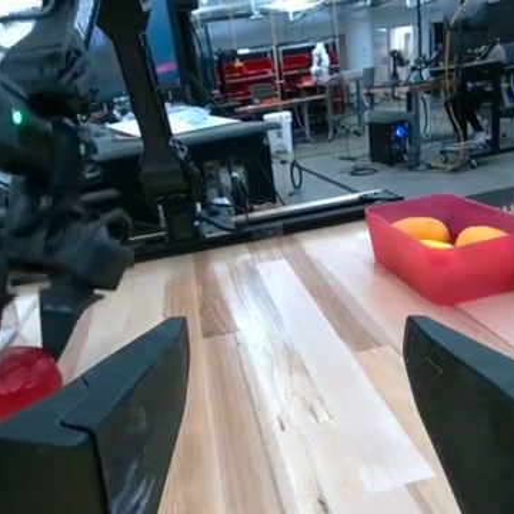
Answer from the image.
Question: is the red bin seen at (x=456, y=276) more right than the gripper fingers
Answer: yes

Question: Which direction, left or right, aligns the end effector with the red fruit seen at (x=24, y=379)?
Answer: left

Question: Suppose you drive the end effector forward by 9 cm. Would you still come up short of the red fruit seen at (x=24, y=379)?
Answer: yes

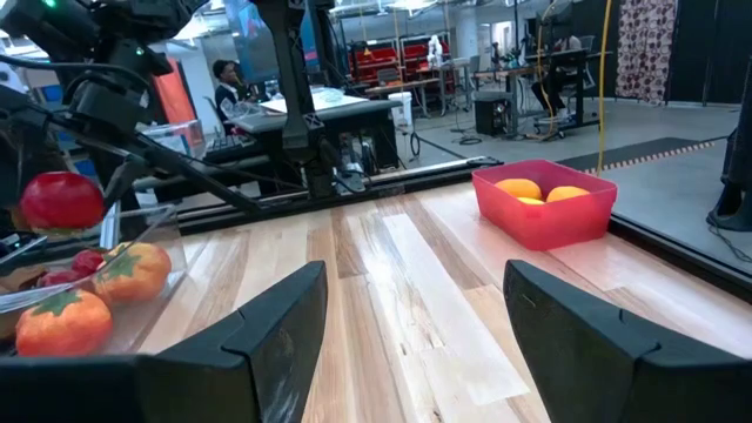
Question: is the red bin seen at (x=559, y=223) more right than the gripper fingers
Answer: yes

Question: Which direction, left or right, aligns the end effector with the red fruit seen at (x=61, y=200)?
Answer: left

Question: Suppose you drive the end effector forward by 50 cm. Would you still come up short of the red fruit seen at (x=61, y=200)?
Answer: no

